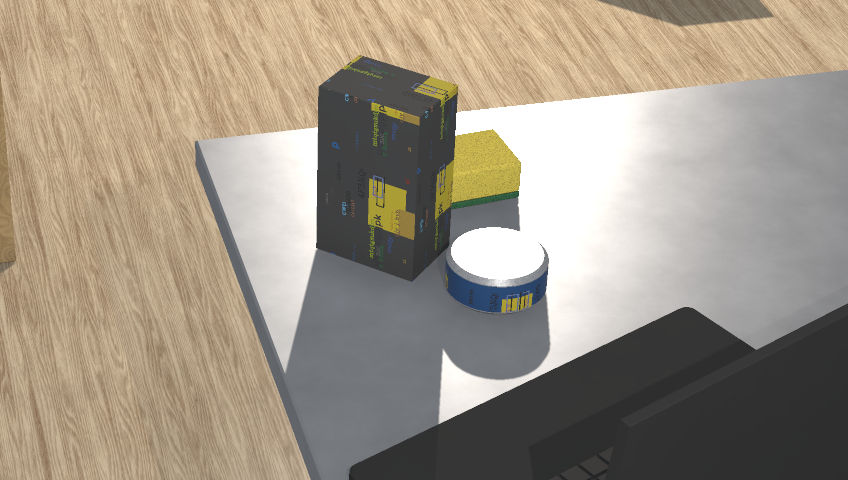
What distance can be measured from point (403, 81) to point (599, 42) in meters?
2.159

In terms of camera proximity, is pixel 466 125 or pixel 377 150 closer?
pixel 377 150

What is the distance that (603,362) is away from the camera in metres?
1.603

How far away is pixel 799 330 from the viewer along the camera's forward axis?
1.282 meters

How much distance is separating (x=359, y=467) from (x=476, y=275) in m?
0.236

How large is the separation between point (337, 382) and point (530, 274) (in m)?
0.189

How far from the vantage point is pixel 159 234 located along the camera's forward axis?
319.1cm

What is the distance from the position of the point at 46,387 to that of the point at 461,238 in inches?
51.26

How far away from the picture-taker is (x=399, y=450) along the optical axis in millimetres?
1502

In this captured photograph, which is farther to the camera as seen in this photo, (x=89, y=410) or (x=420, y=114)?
(x=89, y=410)

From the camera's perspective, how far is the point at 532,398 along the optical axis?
1.561 m

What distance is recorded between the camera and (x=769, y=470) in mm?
1363

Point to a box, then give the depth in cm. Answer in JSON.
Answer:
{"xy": [385, 166], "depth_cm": 165.9}

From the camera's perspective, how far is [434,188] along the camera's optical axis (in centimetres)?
168.6

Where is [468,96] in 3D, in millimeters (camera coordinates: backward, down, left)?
(-3595, -252, -78)

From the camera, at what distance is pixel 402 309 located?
1672 millimetres

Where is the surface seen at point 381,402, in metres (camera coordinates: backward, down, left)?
(-1.569, 0.125, 0.033)

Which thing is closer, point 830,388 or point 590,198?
point 830,388
